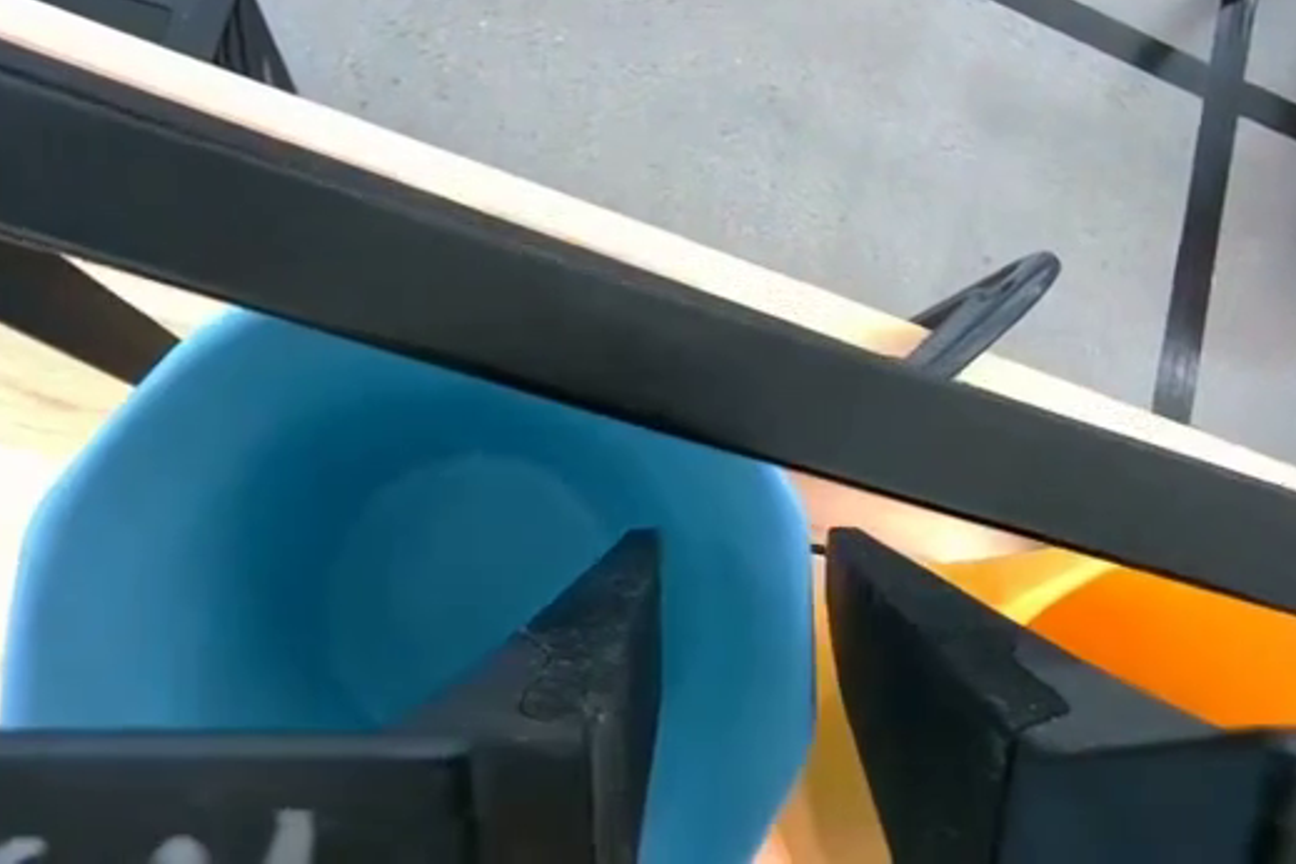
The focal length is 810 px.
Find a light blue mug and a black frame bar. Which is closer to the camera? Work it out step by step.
Light blue mug: pixel (335, 505), depth ≈ 12.7 cm
Black frame bar: pixel (51, 161), depth ≈ 5.4 cm
Comparison: 5.4 < 12.7
Closer: black frame bar
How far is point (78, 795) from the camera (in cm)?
3.5
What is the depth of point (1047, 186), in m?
1.324
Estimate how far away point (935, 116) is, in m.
1.294
